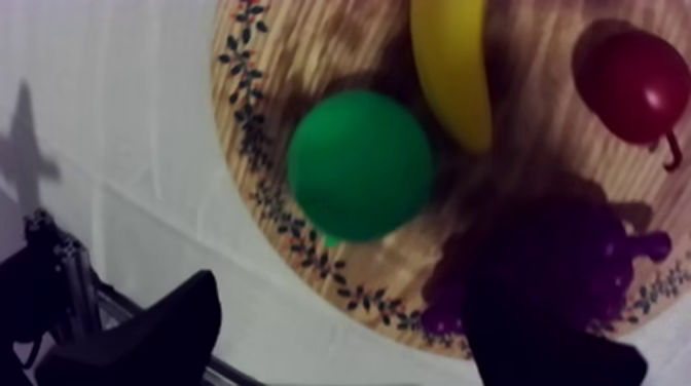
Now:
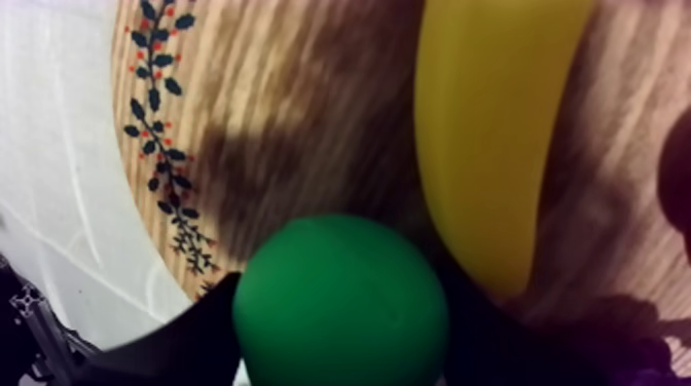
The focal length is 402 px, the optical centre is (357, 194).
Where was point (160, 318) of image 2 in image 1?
[205, 241]
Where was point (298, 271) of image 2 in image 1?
[344, 104]
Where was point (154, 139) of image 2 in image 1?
[241, 63]
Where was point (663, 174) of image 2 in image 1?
[577, 73]
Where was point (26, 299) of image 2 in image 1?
[68, 248]
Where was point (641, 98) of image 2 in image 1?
[550, 24]
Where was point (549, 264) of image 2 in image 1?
[509, 144]
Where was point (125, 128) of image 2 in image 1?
[220, 57]
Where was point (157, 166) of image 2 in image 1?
[240, 83]
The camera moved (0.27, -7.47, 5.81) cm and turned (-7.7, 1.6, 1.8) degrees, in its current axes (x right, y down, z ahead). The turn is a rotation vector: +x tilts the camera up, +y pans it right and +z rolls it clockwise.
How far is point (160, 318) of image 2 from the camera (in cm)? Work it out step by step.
In image 1: (205, 241)
Lens distortion: too large to triangulate
Estimated depth ≈ 21.3 cm
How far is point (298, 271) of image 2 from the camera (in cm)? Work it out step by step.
In image 1: (344, 104)
Lens distortion: small
With the camera's turn undone = (344, 104) rotated by (7.7, -1.6, -1.8) degrees = (328, 46)
Disparity in y = 46 − 271 = -225 px
Pixels from centre = 46 − 194 = -148 px
Depth = (focal length × move down − pixels from centre × move ahead) / disparity = (402 × (-7.47) − (-148) × 5.81) / (-225) = (-3002.94 − (-859.88)) / (-225) = -2143.06 / (-225) = 9.5 cm
